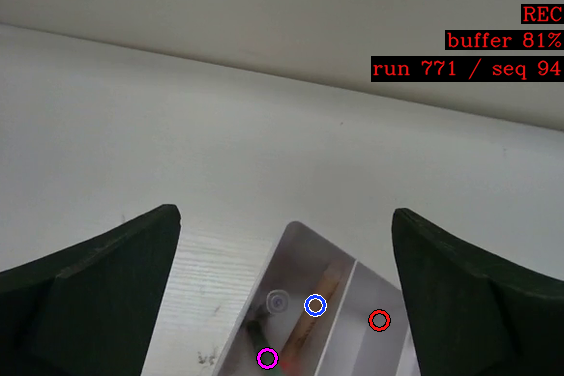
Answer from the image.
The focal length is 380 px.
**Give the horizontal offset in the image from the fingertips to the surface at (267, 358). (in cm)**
left by 1.2 cm

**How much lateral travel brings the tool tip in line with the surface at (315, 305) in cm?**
right by 1.7 cm

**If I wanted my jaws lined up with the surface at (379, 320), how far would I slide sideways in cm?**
right by 7.0 cm

